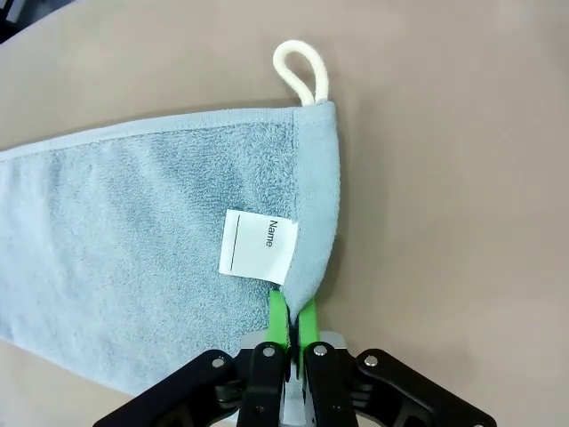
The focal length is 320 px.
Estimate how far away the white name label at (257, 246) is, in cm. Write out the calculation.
True size: about 2.8 cm
Endpoints: (252, 276), (263, 215)
Apparent size = sqrt((263 - 252)^2 + (276 - 215)^2) = 62 px
Depth = focal length * true size / apparent size = 320 * 2.8 / 62 = 14.5 cm
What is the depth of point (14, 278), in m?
0.209
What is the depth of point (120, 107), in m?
0.160
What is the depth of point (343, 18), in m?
0.129
